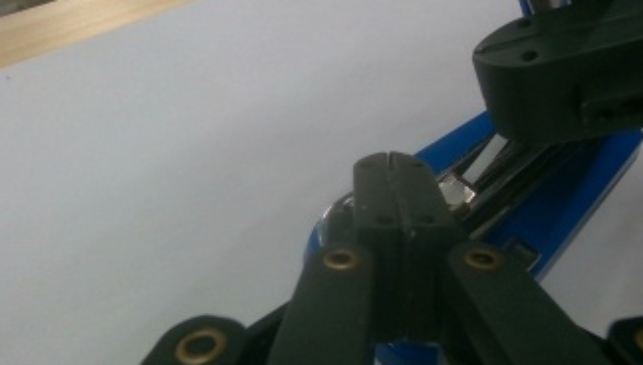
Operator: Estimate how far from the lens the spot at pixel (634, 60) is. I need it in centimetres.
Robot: 7.3
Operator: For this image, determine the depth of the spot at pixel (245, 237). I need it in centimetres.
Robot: 14.4
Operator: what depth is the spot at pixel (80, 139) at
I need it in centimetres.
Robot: 17.5
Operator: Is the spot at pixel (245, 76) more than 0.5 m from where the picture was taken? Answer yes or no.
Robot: no
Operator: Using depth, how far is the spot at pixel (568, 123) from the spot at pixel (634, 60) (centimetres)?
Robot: 1.6
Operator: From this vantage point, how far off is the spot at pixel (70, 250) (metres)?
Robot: 0.142
